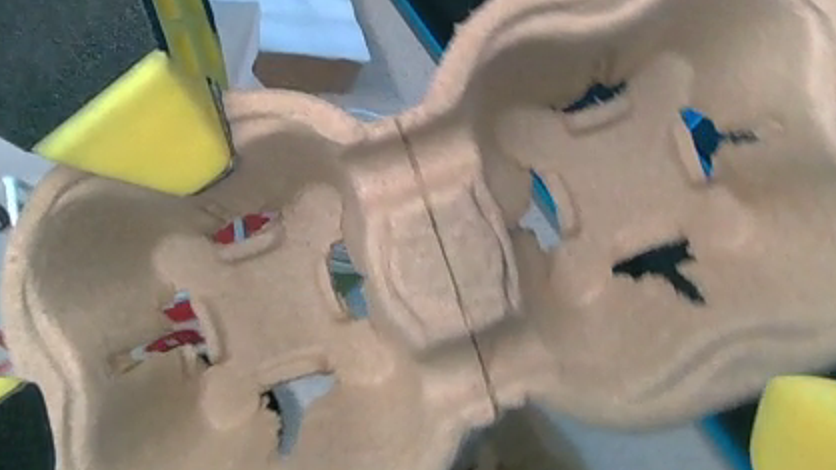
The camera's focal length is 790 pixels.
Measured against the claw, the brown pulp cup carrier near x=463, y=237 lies right.
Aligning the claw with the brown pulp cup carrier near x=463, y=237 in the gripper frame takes 1.6 cm right and 2.9 cm down.
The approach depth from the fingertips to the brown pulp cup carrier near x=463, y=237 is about 8.0 cm.
